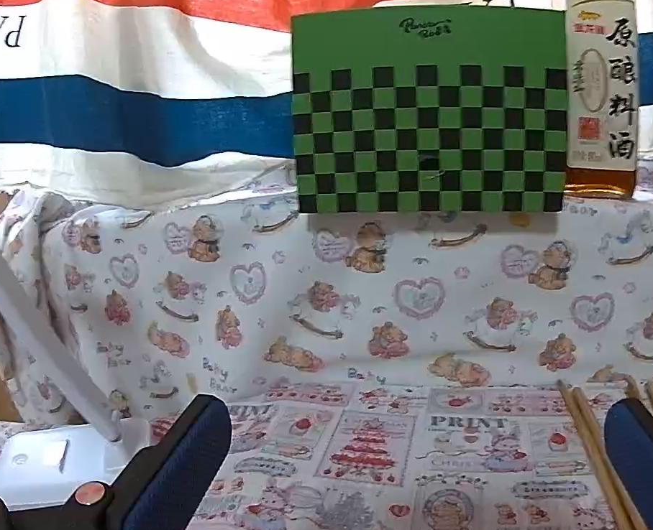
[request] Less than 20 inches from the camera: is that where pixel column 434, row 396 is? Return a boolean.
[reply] True
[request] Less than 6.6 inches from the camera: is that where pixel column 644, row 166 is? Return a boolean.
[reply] False
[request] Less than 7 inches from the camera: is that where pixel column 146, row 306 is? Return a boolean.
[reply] False
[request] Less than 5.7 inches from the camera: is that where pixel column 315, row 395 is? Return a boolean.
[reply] False
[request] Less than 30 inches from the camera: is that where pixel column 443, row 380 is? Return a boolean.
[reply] True
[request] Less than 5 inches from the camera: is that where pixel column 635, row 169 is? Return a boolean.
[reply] False
